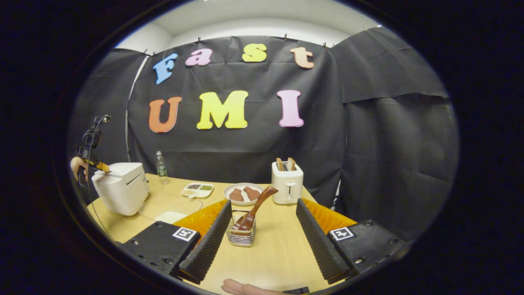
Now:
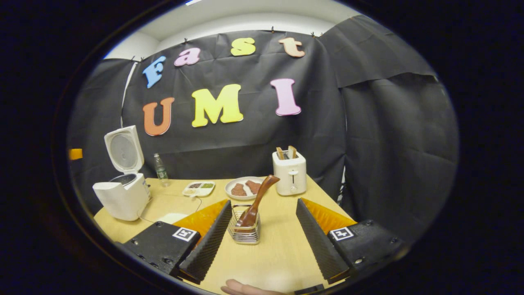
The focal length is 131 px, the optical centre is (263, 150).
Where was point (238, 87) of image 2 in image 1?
[245, 94]
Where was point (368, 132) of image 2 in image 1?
[366, 149]
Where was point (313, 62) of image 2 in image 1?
[321, 74]
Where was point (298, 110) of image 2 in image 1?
[300, 122]
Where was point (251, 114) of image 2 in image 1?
[255, 123]
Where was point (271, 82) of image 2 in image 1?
[277, 93]
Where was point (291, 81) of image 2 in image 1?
[297, 93]
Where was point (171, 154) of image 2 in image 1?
[173, 153]
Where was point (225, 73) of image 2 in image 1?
[234, 78]
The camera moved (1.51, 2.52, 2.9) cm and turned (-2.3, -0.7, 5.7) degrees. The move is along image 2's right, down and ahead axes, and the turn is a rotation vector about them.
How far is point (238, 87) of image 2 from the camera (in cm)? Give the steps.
Same point in image 1: (245, 94)
Lens distortion: too large to triangulate
Depth by eye ≈ 78.7 cm
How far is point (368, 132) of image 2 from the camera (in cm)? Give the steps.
Same point in image 1: (366, 149)
Lens distortion: too large to triangulate
Depth by eye ≈ 62.0 cm
